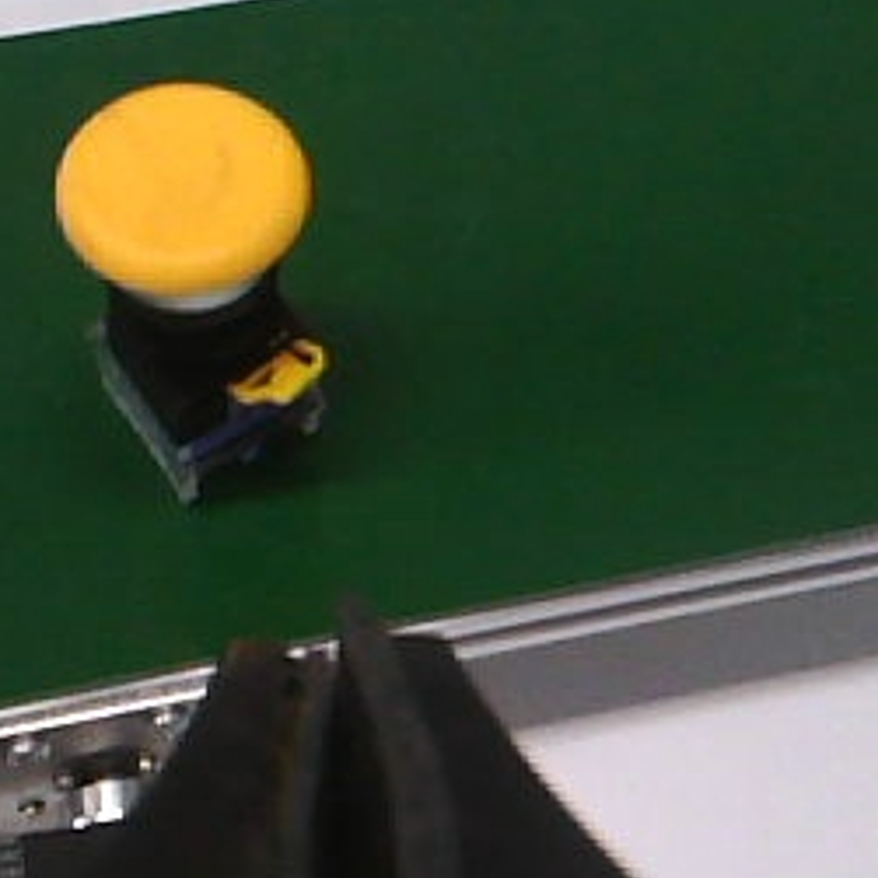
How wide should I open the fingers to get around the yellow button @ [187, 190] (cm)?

3.8

